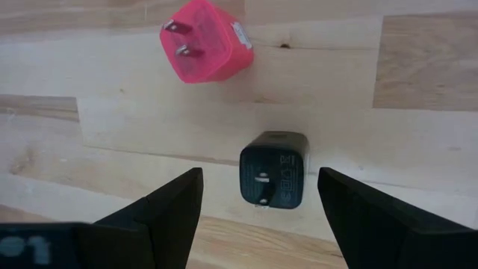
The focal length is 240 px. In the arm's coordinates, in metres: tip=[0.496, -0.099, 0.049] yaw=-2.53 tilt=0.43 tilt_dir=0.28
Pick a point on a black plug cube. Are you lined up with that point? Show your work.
Black plug cube: pixel (272, 156)
Where the gripper would land: (269, 173)
Offset right in the image ≈ 0.002 m
Offset up in the image ≈ 0.008 m
Image right, in the arm's axes = (cos(yaw), sin(yaw)) = (cos(-2.53), sin(-2.53)) = (-0.819, -0.574)
Image up, in the arm's axes = (-sin(yaw), cos(yaw)) = (0.574, -0.819)
Move = offset right × image right + offset up × image up = 0.002 × (-0.819, -0.574) + 0.008 × (0.574, -0.819) = (0.003, -0.008) m
New position = tip + move = (0.496, -0.099) + (0.003, -0.008) = (0.499, -0.107) m
Distance to move = √(0.003² + (-0.008)²) = 0.009 m
Lined up (within 0.02 m)? 0.009 < 0.02, so yes
